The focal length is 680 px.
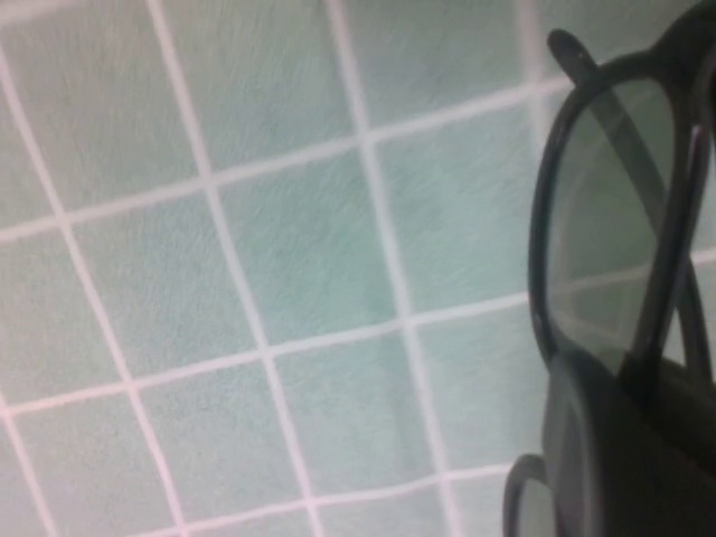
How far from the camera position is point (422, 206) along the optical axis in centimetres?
17.7

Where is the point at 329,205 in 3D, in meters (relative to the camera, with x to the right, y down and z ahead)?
(-0.007, -0.021, 0.179)

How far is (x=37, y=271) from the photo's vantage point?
19.0 cm

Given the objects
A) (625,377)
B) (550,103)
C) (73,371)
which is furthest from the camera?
(73,371)

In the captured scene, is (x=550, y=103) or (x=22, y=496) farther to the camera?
(x=22, y=496)

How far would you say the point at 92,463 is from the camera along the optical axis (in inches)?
8.30

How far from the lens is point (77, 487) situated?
0.213 metres

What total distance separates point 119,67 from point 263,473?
122 mm

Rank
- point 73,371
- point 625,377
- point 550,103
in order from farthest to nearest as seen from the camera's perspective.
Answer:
point 73,371, point 550,103, point 625,377

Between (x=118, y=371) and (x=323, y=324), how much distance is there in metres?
0.063

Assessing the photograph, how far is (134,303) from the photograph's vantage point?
19.2cm

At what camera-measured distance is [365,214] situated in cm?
17.9

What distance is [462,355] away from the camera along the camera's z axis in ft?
0.627

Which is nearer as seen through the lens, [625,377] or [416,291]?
[625,377]

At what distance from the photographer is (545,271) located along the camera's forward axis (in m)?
0.182

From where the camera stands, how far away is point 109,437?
20.8 centimetres

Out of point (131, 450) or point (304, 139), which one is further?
point (131, 450)

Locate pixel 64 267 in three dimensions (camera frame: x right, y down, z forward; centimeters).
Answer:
(-8.1, -0.4, 19.0)

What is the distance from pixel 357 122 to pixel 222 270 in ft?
0.180

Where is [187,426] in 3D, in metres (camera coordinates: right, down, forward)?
(-0.051, 0.043, 0.205)

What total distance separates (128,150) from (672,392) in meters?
0.140

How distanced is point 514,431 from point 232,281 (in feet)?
0.301

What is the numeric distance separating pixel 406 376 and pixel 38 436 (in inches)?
4.47
